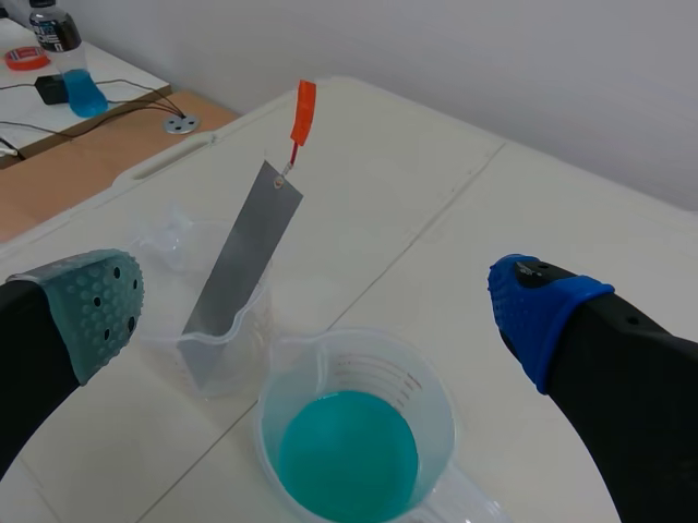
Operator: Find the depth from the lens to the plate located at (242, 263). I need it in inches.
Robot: 10.1 in
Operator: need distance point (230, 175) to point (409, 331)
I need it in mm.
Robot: 250 mm
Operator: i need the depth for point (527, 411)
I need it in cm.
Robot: 29.6 cm
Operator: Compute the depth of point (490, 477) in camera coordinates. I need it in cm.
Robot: 26.7 cm
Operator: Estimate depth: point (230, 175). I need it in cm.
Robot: 44.4 cm
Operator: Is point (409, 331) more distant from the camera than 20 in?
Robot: no
